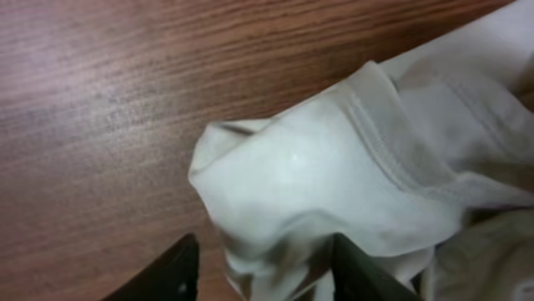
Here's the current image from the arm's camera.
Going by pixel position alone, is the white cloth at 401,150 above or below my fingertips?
Above
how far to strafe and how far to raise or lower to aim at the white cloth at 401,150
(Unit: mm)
50 mm right, then 30 mm up
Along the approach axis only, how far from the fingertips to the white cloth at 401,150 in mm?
Approx. 17 mm
